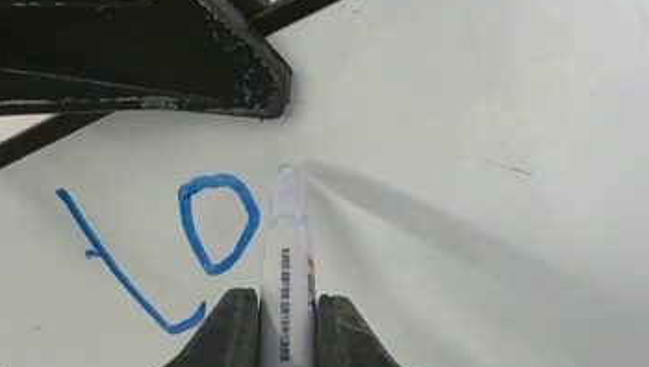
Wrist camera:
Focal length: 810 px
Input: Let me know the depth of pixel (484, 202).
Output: 20.1 cm.
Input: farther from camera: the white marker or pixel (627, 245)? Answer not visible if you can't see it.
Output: Pixel (627, 245).
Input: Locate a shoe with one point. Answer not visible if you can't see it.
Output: not visible
